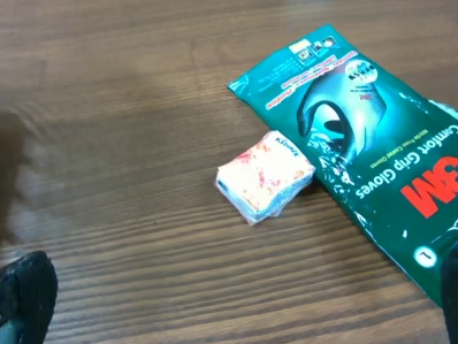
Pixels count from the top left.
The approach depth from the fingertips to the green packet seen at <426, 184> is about 184 mm.
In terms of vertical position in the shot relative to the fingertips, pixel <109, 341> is further down.
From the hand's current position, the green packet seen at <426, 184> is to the right.
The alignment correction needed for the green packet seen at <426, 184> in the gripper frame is 144 mm to the right and 94 mm down.
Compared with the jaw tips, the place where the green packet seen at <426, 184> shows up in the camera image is higher.
